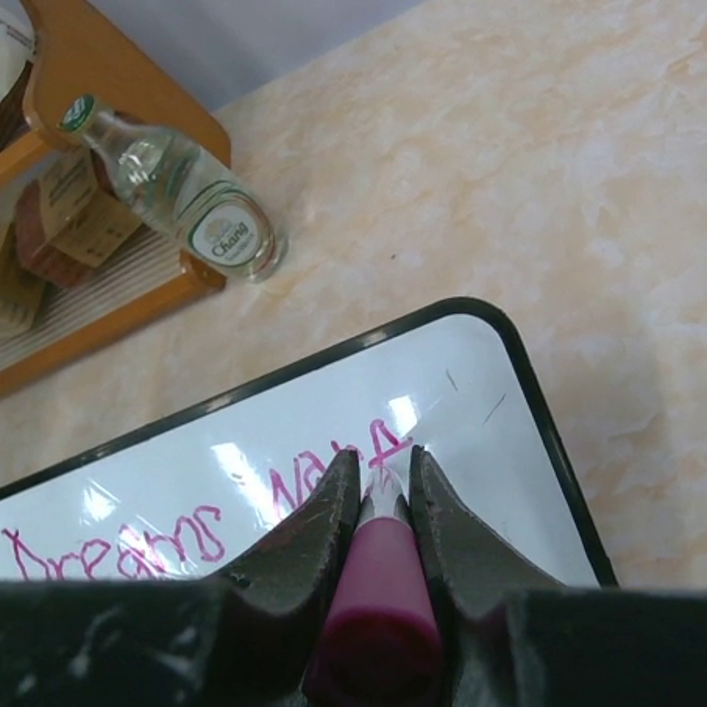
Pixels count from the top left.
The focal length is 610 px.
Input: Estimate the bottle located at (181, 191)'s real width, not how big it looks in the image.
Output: Roughly 6.3 cm
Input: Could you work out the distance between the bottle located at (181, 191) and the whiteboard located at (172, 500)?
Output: Roughly 23.6 cm
